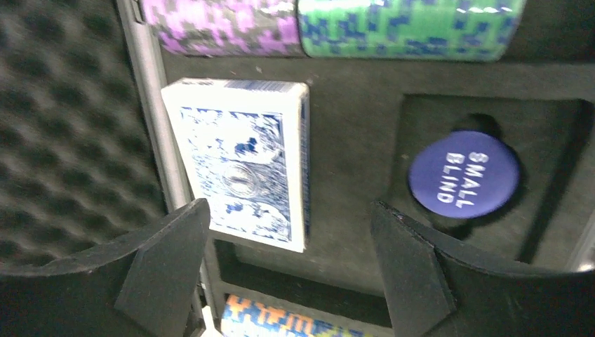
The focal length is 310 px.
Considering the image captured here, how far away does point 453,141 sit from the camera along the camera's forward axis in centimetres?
14.2

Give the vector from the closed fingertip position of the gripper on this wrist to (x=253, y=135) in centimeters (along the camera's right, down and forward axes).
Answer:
(-1.6, -3.3, -0.8)

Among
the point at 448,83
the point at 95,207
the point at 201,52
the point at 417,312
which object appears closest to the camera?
the point at 417,312

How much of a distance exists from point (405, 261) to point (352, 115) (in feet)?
0.211

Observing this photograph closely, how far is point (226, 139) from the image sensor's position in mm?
148

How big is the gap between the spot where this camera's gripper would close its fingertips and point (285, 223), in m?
0.019

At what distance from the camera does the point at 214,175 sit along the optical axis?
16.5 cm

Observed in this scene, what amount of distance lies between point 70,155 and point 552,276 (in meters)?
0.214

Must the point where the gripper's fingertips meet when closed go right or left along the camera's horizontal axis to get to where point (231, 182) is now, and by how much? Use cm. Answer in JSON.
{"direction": "left", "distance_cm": 3.1}

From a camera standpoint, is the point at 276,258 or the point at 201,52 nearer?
the point at 201,52

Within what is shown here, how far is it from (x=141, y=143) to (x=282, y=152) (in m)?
0.100

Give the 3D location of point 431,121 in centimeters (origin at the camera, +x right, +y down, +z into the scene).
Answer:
(6.1, -2.1, 13.6)

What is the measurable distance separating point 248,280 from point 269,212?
0.081 metres

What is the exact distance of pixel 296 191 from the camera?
15.1 centimetres

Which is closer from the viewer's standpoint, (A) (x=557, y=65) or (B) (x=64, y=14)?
(A) (x=557, y=65)

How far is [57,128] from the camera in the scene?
0.167 m

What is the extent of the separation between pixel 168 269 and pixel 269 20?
0.094 m

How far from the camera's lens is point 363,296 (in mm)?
203

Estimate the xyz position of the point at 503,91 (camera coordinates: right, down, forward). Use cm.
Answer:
(7.8, -2.8, 11.2)

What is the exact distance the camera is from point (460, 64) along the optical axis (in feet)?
0.369

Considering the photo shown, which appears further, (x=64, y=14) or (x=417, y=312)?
(x=64, y=14)

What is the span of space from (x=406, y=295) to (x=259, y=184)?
86mm

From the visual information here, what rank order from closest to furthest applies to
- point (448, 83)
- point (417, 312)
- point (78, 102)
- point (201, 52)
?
point (417, 312) → point (448, 83) → point (201, 52) → point (78, 102)

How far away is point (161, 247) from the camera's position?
9.4 centimetres

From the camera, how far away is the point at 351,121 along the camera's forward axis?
135 millimetres

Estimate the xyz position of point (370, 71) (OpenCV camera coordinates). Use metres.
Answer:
(0.031, -0.039, 0.124)

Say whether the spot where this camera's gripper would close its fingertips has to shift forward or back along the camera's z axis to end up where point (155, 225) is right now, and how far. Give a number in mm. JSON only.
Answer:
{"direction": "back", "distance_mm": 43}
